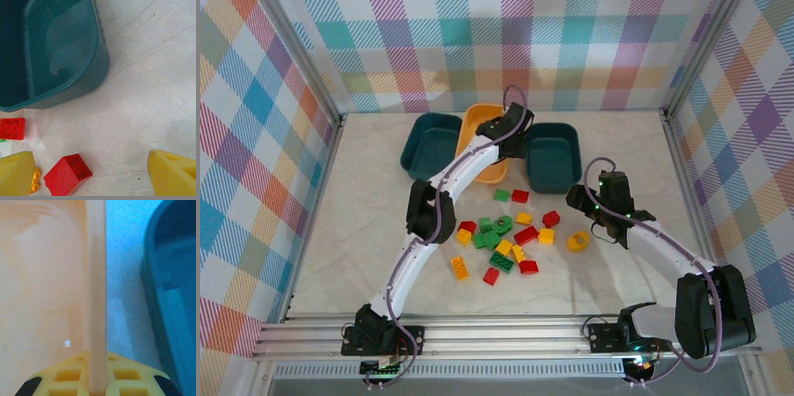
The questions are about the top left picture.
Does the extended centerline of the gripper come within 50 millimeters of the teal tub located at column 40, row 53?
no
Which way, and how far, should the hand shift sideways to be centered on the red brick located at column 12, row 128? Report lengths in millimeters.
That's 114 millimeters left.
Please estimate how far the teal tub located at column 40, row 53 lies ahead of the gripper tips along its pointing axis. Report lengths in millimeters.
201 millimeters from the fingertips.
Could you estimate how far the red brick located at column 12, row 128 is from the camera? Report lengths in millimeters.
About 238 millimeters.
